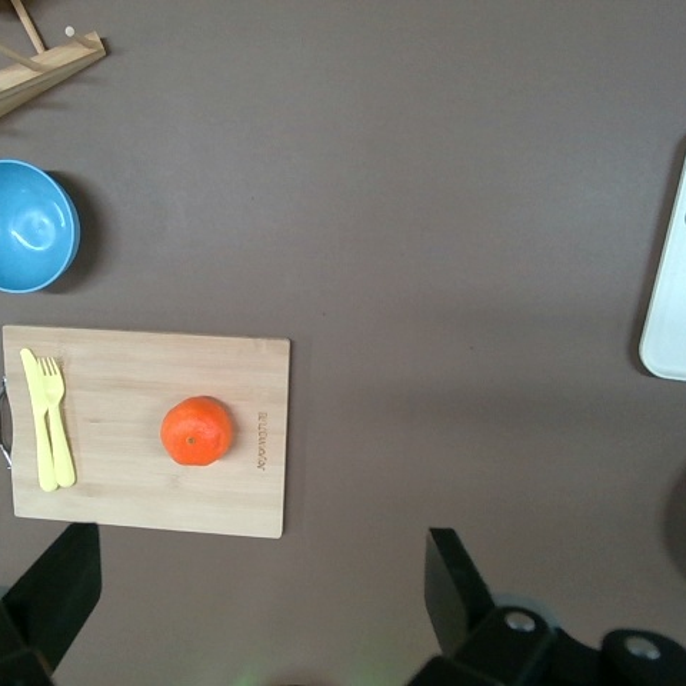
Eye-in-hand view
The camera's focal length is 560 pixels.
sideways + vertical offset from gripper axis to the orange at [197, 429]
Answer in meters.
It's 0.09 m to the left and 0.06 m down.
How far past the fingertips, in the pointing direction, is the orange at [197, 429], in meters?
Roughly 0.40 m.
